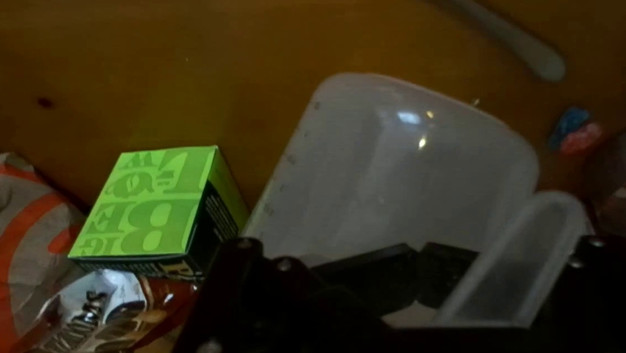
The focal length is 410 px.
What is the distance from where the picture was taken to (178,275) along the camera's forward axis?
0.23 meters

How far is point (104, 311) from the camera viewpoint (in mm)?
203

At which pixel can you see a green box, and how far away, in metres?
[143,199], 0.244 metres

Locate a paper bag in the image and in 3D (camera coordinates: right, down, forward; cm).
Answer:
[9,255], at (-19.2, 5.0, 26.6)

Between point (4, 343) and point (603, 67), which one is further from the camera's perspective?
point (4, 343)

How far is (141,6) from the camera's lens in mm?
204

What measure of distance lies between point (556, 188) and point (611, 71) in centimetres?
9.1

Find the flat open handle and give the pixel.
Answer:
[555,211]

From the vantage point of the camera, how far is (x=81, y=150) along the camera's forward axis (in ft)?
0.93

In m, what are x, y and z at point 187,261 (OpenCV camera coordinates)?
(-0.067, 0.046, 0.222)

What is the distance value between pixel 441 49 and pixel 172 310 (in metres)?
0.20

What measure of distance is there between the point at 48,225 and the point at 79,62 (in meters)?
0.12

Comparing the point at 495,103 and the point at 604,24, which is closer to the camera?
the point at 604,24

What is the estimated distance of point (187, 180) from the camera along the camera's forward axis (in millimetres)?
249

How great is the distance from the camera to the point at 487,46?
20.2cm

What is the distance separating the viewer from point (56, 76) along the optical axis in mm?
240

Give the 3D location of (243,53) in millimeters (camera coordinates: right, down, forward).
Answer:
(-36, -65, 218)

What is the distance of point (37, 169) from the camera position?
30.2 cm

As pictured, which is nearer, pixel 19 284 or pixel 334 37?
pixel 334 37

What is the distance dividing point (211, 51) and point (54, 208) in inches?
6.86
